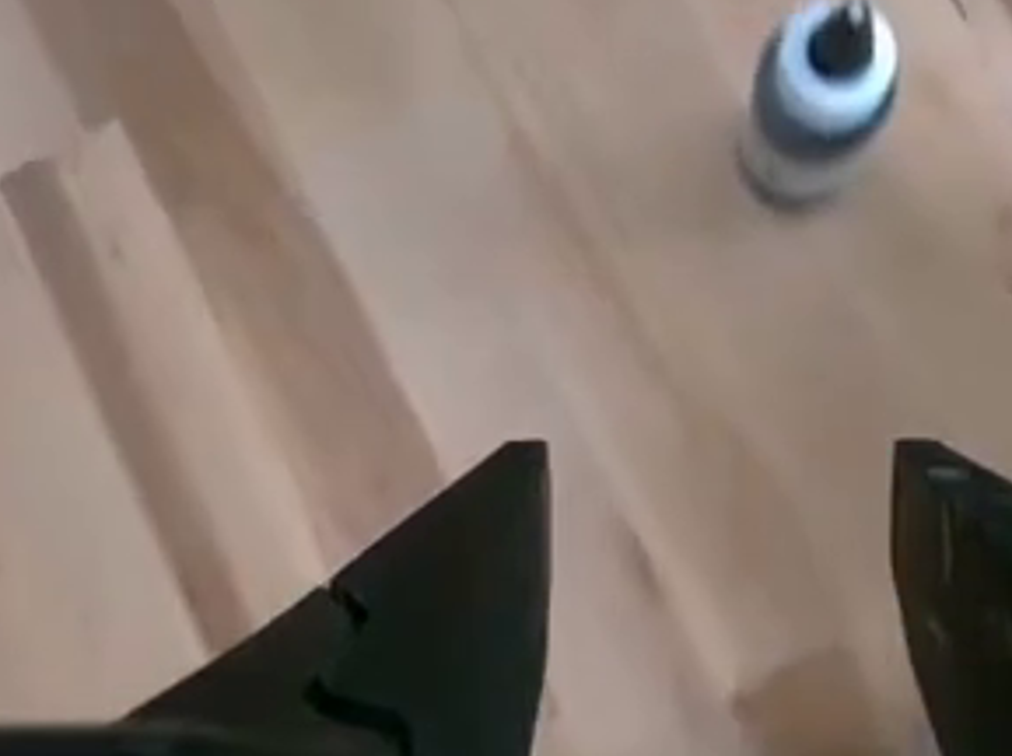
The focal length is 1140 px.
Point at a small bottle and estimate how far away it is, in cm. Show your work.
Position in the image: (828, 78)
Edges: (753, 87), (886, 118)
Apparent size = sqrt((886 - 753)**2 + (118 - 87)**2) = 137 px
Actual size ~ 3.3 cm
Depth = focal length * actual size / apparent size = 1140 * 3.3 / 137 = 27.5 cm
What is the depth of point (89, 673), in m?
0.34
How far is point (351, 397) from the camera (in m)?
0.35
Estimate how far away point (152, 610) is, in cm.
34.3
